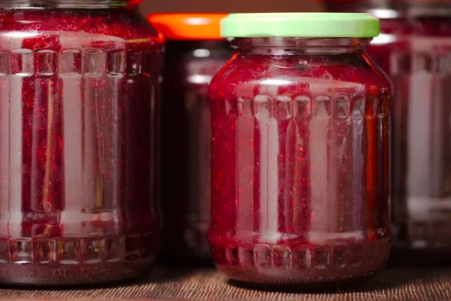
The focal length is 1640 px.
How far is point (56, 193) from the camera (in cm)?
71.7
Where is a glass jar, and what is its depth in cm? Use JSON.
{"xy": [49, 127], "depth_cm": 71.4}
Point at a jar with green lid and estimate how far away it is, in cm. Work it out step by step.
Location: (300, 150)
Endpoints: (300, 13), (300, 284)
Apparent span = 284 - 13 = 271 px
Real span ~ 11.7 cm
Distance from the camera = focal length * real span / apparent span = 1640 * 11.7 / 271 = 70.8 cm
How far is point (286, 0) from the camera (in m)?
0.892
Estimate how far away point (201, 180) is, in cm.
77.6
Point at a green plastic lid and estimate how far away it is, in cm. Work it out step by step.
Location: (300, 25)
Endpoints: (221, 25), (379, 25)
Apparent span = 379 - 221 = 158 px
Real span ~ 6.8 cm
Distance from the camera = focal length * real span / apparent span = 1640 * 6.8 / 158 = 70.6 cm
